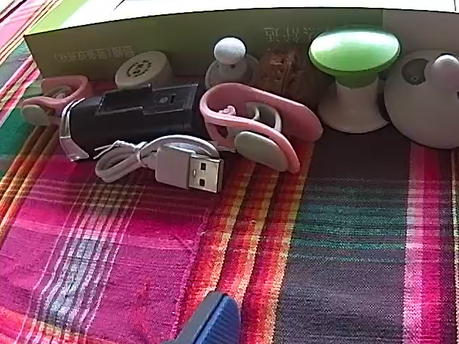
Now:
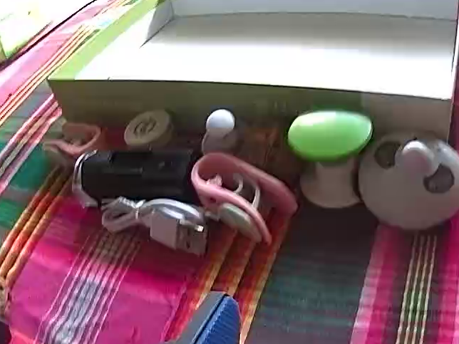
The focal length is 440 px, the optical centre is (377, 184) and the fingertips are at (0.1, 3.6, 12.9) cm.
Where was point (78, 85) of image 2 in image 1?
[58, 36]
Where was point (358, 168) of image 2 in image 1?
[382, 90]
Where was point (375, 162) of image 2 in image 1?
[403, 80]
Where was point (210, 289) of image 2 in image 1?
[232, 229]
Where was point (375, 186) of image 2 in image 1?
[403, 106]
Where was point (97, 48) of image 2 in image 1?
[72, 7]
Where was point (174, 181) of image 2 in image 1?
[181, 116]
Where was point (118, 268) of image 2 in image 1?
[119, 219]
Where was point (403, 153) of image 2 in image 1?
[434, 67]
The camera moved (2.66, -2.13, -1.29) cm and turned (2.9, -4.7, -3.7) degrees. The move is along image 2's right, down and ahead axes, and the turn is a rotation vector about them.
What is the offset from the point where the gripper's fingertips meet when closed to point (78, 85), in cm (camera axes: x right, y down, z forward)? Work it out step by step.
Match in image 1: (58, 36)
Lens distortion: too large to triangulate
Depth by eye ≈ 20.7 cm
Right of the camera ≈ -17.4 cm
Down from the camera ≈ -5.7 cm
From the fingertips = (right, down, depth) − fingertips = (-17.4, -5.7, 20.7) − (0.1, 3.6, 12.9) = (-17.5, -9.3, 7.8) cm
Between the fingers? no
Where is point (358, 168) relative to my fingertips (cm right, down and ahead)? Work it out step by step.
Match in image 1: (382, 90)
Lens distortion: small
With the camera's turn undone = (382, 90) rotated by (-2.9, 4.7, 3.7) degrees = (423, 114)
Disparity in x = 423 − 358 = 65 px
Pixels from centre = 423 − 377 = 46 px
Depth = (focal length × move right − pixels from centre × move ahead) / disparity = (440 × 2.66 − 46 × (-1.29)) / 65 = (1170.4 − (-59.34)) / 65 = 1229.74 / 65 = 18.9 cm
Right of the camera = (x − centre x) × depth / focal length = (358 − 377) × 18.9 / 440 = -0.8 cm
Down from the camera = (y − centre y) × depth / focal length = (168 − 184) × 18.9 / 440 = -0.7 cm
From the fingertips = (right, down, depth) − fingertips = (-0.8, -0.7, 18.9) − (0.1, 3.6, 12.9) = (-0.9, -4.3, 6.0) cm
Between the fingers? no
